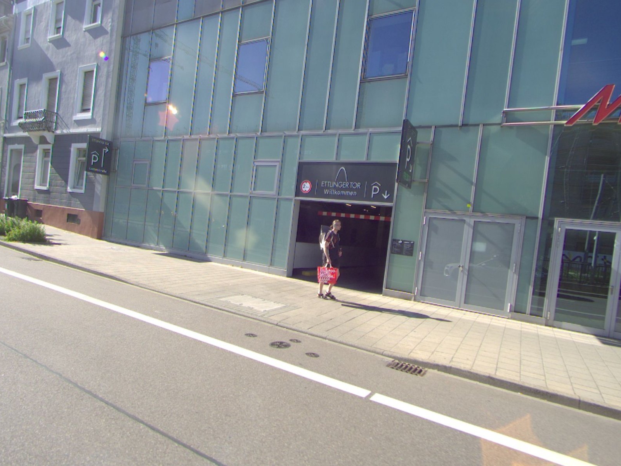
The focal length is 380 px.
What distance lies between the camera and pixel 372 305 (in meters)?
9.62

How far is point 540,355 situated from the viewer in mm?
6588

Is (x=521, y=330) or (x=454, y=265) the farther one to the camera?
(x=454, y=265)

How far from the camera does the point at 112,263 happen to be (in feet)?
36.9

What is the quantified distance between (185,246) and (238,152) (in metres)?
4.19

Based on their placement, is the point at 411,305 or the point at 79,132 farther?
the point at 79,132

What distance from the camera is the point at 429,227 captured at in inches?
414

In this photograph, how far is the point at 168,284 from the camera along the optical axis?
9347 mm

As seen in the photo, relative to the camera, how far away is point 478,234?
994 cm

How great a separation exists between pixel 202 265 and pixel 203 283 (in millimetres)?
3278

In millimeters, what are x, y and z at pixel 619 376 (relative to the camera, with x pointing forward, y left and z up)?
(5948, -4627, -2077)

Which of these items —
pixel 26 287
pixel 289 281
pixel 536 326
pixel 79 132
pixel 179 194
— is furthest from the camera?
pixel 79 132

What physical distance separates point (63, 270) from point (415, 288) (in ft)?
30.7

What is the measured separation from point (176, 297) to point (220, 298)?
0.96 metres

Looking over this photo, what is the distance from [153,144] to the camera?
52.6 ft

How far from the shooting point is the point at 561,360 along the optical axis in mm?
6397

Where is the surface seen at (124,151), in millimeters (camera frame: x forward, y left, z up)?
(16987, 8390, 3543)

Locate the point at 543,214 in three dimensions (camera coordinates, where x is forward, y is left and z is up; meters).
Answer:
(9.28, -5.44, 0.41)

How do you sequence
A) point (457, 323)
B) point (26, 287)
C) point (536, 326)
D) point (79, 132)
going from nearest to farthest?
point (26, 287) → point (457, 323) → point (536, 326) → point (79, 132)

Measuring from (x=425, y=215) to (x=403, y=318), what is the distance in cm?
324

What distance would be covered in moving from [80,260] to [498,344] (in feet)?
36.1

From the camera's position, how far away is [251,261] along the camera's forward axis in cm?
1328

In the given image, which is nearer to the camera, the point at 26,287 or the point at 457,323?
the point at 26,287
